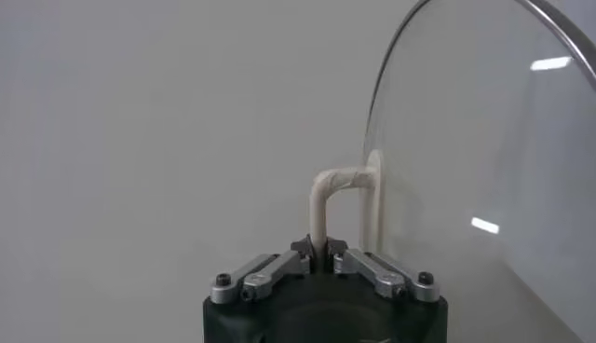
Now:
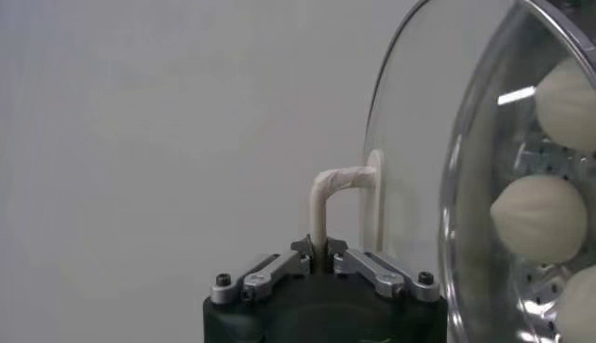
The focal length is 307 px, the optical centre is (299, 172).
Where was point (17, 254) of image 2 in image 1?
[36, 62]
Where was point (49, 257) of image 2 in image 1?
[65, 61]
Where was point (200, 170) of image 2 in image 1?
out of view
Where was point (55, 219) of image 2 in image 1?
[59, 22]
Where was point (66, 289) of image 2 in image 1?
[88, 89]
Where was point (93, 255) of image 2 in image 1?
[103, 53]
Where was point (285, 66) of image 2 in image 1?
out of view
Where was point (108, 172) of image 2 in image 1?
out of view
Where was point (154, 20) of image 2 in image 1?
out of view
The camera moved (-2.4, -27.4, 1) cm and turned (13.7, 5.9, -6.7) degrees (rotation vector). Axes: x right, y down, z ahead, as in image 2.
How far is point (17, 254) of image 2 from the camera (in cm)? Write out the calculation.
Same point in image 1: (36, 62)
Lens distortion: small
Without the rotation = (36, 62) rotated by (-13.7, -5.9, 6.7) degrees = (9, 101)
Parallax in y = 101 - 254 = -153 px
Pixels from centre = 101 - 172 = -71 px
Depth = (focal length * move down - pixels from centre * move ahead) / parallax = (307 * (-27.4) - (-71) * 1) / (-153) = (-8411.8 - (-71)) / (-153) = -8340.8 / (-153) = 54.5 cm
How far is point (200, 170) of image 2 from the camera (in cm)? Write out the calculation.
Same point in image 1: out of view, so can't triangulate
Depth by eye ~ 55.3 cm
